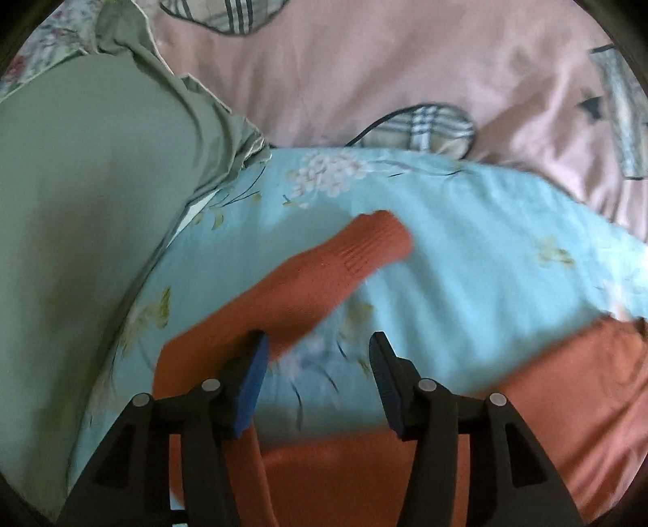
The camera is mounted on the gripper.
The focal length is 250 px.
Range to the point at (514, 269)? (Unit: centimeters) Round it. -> It's roughly 16 cm from the lens.
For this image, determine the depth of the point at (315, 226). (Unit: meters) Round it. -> About 0.20 m from the camera.
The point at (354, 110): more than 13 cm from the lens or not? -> Yes.
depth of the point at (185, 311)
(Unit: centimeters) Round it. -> The depth is 17 cm.
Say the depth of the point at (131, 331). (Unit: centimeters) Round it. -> About 16 cm from the camera.
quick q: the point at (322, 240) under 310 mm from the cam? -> Yes.
